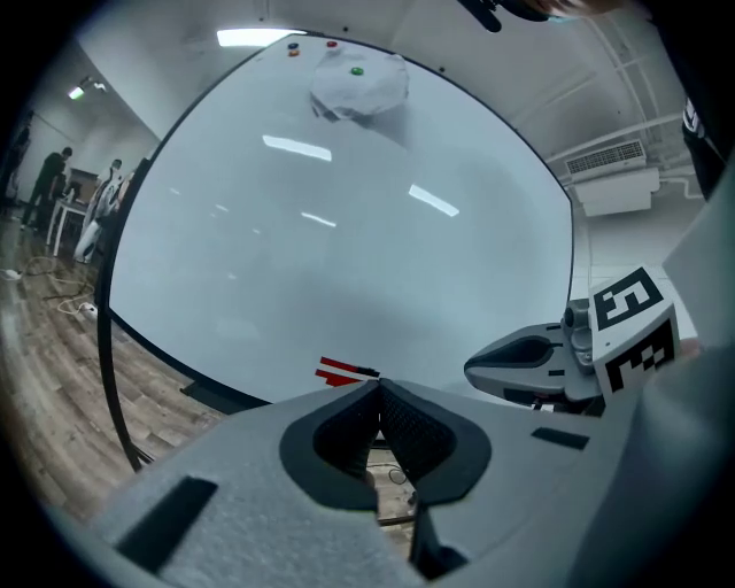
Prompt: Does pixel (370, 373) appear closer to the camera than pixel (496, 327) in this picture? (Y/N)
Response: Y

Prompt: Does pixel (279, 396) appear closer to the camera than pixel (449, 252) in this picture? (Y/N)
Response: Y

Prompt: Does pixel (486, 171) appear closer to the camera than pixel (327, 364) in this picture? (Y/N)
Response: N

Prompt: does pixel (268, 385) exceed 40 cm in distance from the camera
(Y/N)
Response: N

